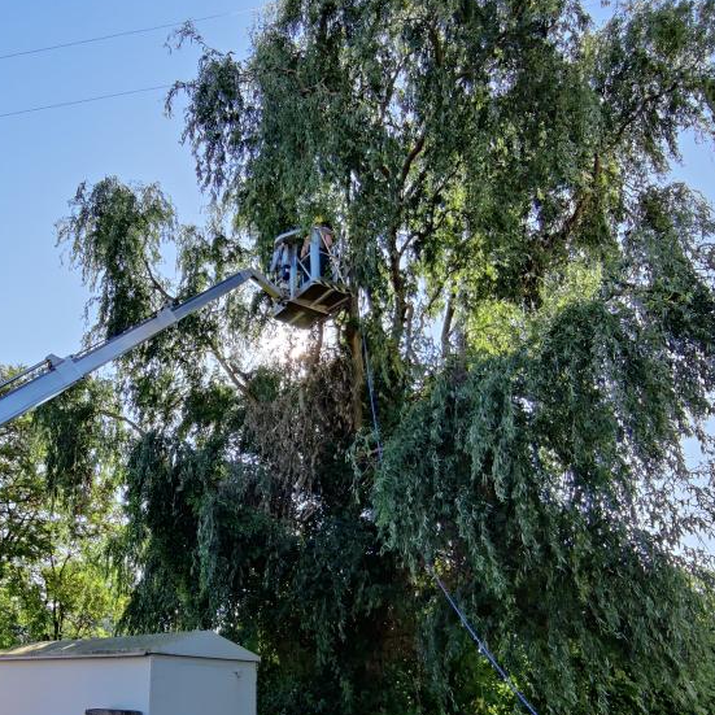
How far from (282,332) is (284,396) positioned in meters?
1.19

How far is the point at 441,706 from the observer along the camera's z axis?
29.2ft

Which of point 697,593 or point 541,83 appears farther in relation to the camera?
point 541,83

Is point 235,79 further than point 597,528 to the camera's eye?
Yes

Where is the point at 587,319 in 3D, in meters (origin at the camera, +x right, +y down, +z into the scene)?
(2.34, -0.30, 8.28)

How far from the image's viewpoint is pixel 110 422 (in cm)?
1131

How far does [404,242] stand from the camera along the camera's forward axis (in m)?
11.5

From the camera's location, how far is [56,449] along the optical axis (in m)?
10.8

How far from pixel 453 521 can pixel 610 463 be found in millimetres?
1715

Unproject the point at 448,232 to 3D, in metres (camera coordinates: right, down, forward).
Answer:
(1.23, -1.75, 11.44)

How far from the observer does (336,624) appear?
9.41 meters

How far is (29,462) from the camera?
59.2 ft

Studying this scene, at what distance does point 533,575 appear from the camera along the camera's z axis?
837cm

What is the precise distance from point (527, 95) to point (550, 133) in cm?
66

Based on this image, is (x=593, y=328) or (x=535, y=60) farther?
(x=535, y=60)

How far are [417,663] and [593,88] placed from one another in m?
8.19

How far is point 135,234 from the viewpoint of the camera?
37.0 feet

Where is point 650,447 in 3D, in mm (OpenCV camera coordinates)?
(2992, 1036, 8031)

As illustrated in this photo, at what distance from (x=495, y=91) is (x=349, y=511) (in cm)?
606

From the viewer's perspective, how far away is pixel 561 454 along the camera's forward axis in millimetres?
8277

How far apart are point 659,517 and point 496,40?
6.54m
